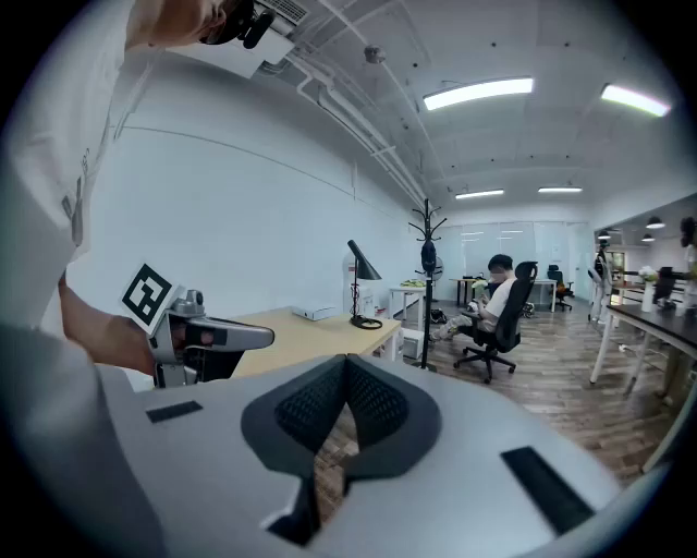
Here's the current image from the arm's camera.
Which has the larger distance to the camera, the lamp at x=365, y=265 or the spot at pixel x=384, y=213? the spot at pixel x=384, y=213
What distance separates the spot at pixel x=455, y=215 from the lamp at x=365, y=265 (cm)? 528.9 centimeters
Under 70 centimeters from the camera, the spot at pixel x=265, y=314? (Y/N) N
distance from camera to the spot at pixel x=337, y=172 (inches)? 79.6 inches
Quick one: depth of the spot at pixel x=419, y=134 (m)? 2.605 meters
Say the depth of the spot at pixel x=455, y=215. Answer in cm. 456.4 centimeters
